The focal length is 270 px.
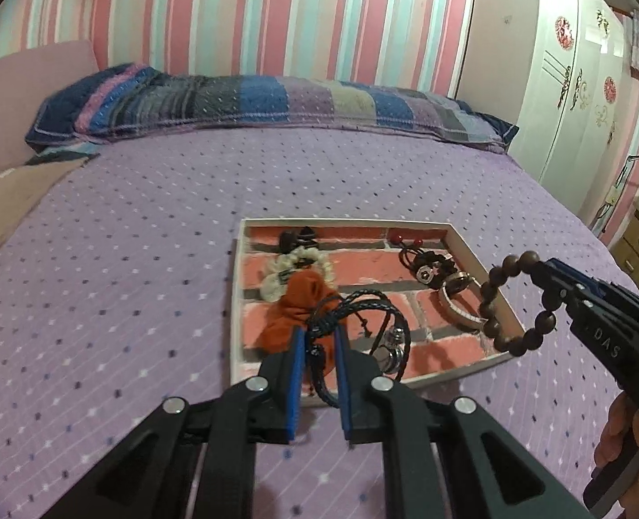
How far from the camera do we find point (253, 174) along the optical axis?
1.761 ft

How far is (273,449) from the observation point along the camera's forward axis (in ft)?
0.593

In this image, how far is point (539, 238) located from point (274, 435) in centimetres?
71.2

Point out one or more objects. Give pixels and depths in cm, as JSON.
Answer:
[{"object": "tray", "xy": [235, 306], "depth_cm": 25.0}]

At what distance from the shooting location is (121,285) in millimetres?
282

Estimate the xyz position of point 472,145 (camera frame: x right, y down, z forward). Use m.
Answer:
(0.704, -0.528, 1.038)

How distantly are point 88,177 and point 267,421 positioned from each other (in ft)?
2.495

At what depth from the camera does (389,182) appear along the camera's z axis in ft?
1.888

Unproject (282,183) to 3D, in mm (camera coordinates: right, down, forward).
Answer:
(-70, -145, 509)

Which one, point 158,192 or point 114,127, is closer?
point 158,192

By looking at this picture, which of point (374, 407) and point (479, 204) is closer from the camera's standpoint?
point (374, 407)

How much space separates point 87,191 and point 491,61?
1902 mm

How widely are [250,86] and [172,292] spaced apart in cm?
85.1

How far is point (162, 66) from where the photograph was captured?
1038 millimetres

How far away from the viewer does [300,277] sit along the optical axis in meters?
0.256

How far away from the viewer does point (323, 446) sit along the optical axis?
18.8cm

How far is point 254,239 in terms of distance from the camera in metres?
0.370
